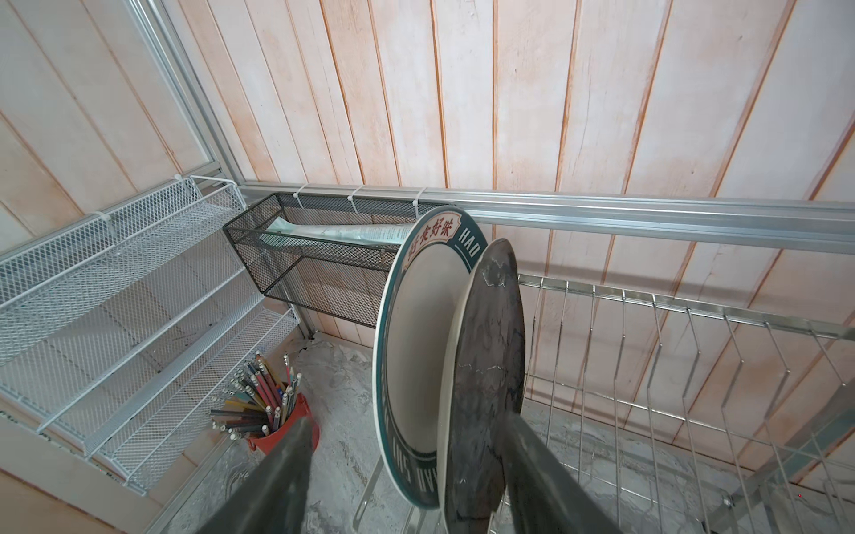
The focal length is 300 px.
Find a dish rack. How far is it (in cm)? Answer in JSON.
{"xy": [135, 317], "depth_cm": 48.5}
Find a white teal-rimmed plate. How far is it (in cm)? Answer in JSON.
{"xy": [441, 251], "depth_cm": 23.1}
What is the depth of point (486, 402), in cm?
19.0
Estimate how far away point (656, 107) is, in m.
0.286
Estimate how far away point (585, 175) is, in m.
0.342
